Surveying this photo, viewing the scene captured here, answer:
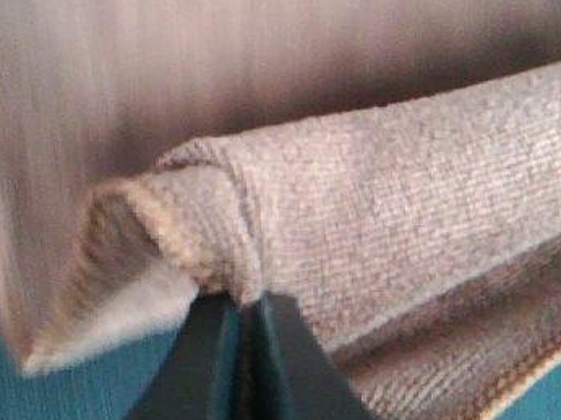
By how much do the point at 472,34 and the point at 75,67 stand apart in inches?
4.73

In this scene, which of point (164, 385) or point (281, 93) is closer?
point (164, 385)

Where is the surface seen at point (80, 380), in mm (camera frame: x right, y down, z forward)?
(-47, 40, 191)

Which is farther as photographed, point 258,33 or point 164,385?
point 258,33

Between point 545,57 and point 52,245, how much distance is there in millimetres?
162

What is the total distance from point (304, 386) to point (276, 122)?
12.5 cm

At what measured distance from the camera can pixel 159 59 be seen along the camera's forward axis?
193mm

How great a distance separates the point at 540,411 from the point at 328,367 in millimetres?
189

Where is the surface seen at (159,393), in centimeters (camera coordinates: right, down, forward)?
(-1.3, 2.0, 9.0)

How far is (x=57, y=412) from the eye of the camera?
0.188 metres

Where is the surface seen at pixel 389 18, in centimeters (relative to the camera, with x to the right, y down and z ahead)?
(3.1, -5.4, 22.4)

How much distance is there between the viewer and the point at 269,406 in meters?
0.091

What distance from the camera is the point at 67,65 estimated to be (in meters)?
0.182

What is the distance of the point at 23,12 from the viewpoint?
0.580 feet

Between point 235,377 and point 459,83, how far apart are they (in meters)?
0.158

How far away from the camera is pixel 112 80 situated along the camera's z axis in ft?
0.615

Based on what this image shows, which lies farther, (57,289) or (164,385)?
(57,289)

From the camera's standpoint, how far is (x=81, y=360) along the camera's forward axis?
0.191 metres

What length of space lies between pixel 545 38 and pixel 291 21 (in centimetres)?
9.1

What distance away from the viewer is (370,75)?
222mm

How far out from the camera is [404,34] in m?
0.227
